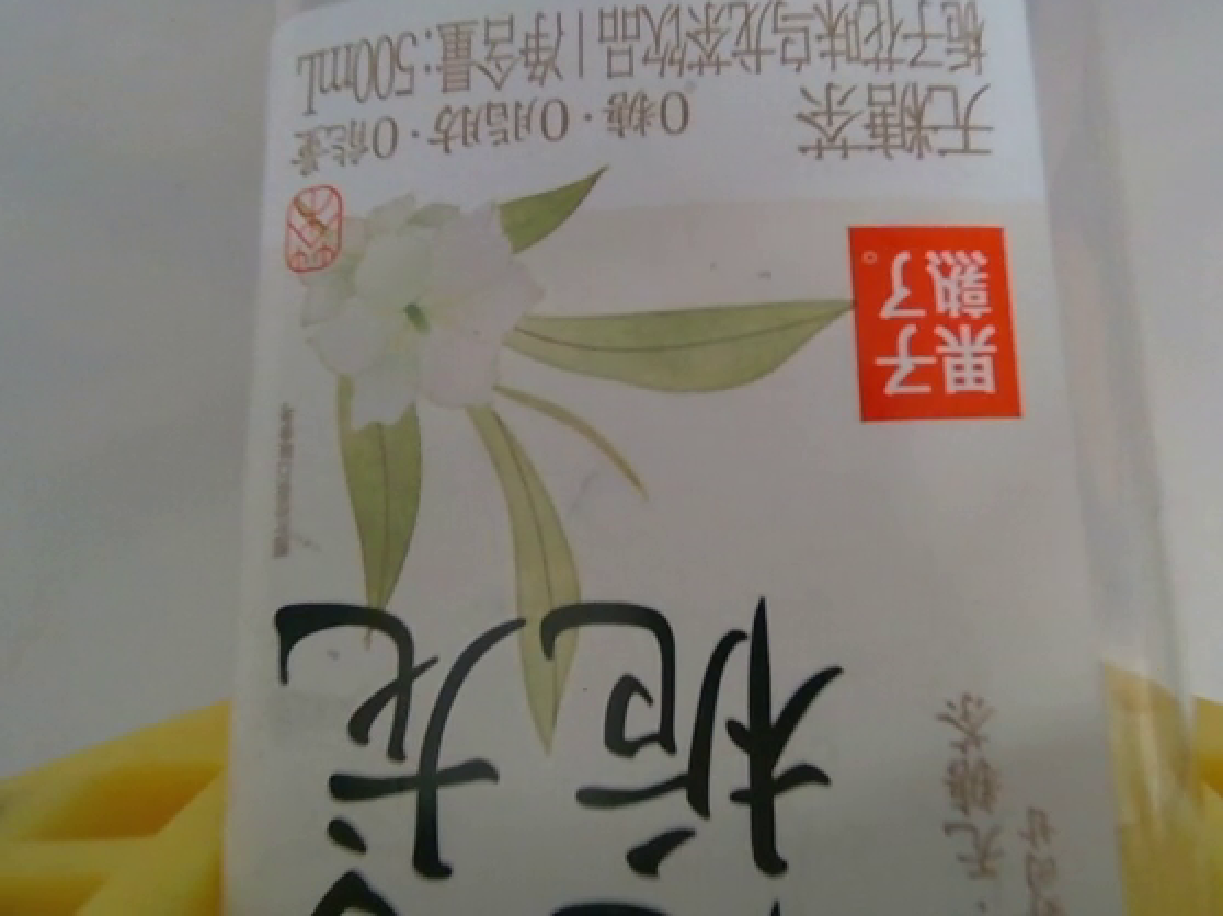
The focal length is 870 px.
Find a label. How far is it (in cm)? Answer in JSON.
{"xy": [669, 599], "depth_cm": 5.2}
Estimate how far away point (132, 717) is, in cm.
11.5
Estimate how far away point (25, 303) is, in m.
0.122
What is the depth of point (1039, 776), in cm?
5.0
